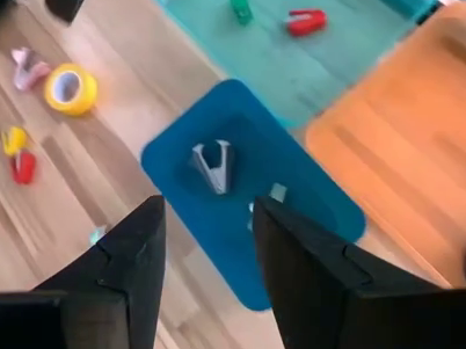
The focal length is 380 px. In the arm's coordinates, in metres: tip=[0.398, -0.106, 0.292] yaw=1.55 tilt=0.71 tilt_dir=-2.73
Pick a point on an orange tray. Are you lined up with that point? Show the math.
Orange tray: at (424, 143)
Spot straight below the gripper: (288, 239)
Error right in the image ≈ 0.135 m
Error up in the image ≈ 0.088 m
Image right, in the arm's axes = (cos(yaw), sin(yaw)) = (cos(1.55), sin(1.55)) = (0.021, 1.000)
Image up, in the arm's axes = (-sin(yaw), cos(yaw)) = (-1.000, 0.021)
Move = error right × image right + error up × image up = 0.135 × (0.021, 1.000) + 0.088 × (-1.000, 0.021) = (-0.085, 0.137) m
Target = tip + move = (0.398, -0.106) + (-0.085, 0.137) = (0.313, 0.031) m
Distance to move = √((-0.085)² + 0.137²) = 0.161 m
Lined up (within 0.02 m)? 0.161 ≥ 0.02, so no
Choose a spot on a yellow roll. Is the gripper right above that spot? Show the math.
Yellow roll: at (72, 82)
Spot straight below the gripper: (288, 239)
Error right in the image ≈ -0.256 m
Error up in the image ≈ 0.201 m
Image right, in the arm's axes = (cos(yaw), sin(yaw)) = (cos(1.55), sin(1.55)) = (0.021, 1.000)
Image up, in the arm's axes = (-sin(yaw), cos(yaw)) = (-1.000, 0.021)
Move = error right × image right + error up × image up = -0.256 × (0.021, 1.000) + 0.201 × (-1.000, 0.021) = (-0.206, -0.252) m
Target = tip + move = (0.398, -0.106) + (-0.206, -0.252) = (0.192, -0.358) m
Distance to move = √((-0.206)² + (-0.252)²) = 0.325 m
Lined up (within 0.02 m)? 0.325 ≥ 0.02, so no
